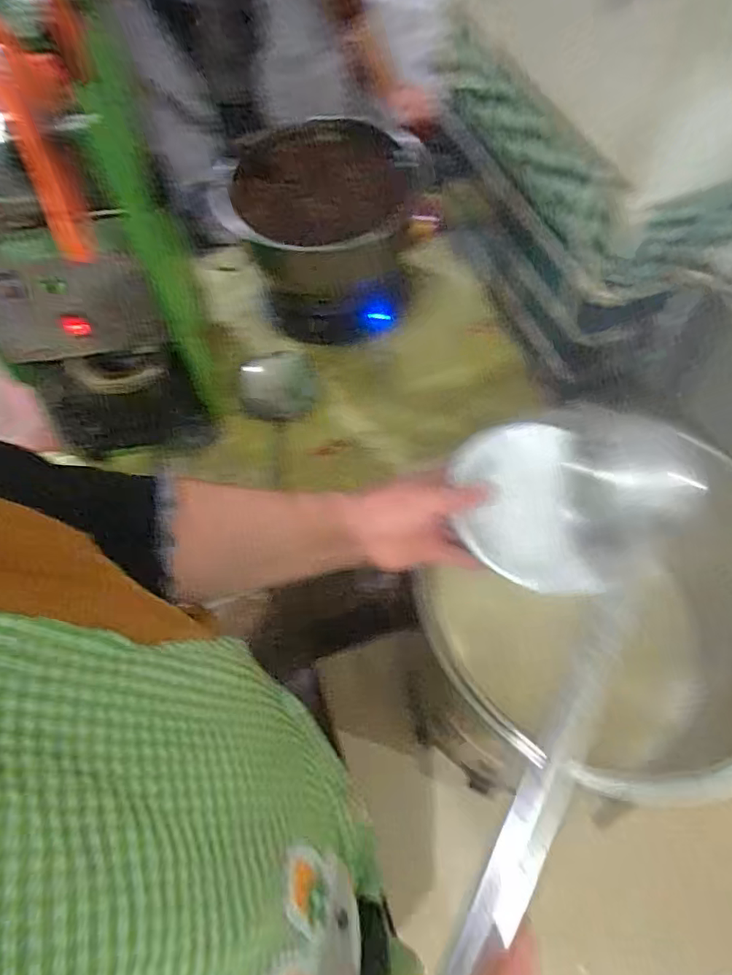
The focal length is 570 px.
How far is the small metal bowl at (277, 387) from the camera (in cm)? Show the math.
Endpoints: (238, 386), (316, 386)
Real size ≈ 11.3 cm
Size in pixels = 316 - 238 = 78 px
Depth = focal length * real size / size in pixels = 570 * 11.3 / 78 = 82.6 cm
